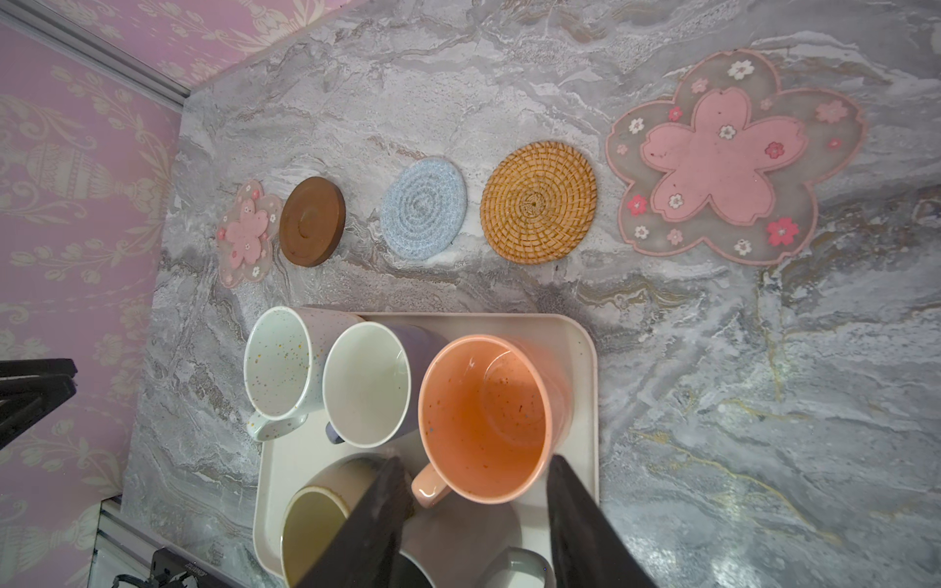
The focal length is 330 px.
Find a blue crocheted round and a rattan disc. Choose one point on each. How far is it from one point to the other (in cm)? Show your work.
Blue crocheted round: pixel (423, 211), depth ≈ 35.1 cm
Rattan disc: pixel (540, 192), depth ≈ 29.7 cm
Gap across the image ≈ 11.4 cm
Depth gap = 35.1 - 29.7 = 5.4 cm
Total distance = √(gap across the image² + depth gap²) = √(11.4² + 5.4²) = 12.6 cm
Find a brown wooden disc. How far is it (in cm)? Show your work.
Location: (315, 209)
Edges: (306, 266), (319, 177)
Size in pixels = √((319 - 306)² + (266 - 177)²) = 90 px
Actual size ≈ 10.9 cm
Depth = focal length × actual size / size in pixels = 330 × 10.9 / 90 = 40.0 cm
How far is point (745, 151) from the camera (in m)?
0.237
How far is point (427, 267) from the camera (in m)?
0.347
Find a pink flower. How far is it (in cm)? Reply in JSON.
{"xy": [782, 229], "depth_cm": 22.1}
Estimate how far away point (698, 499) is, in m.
0.224
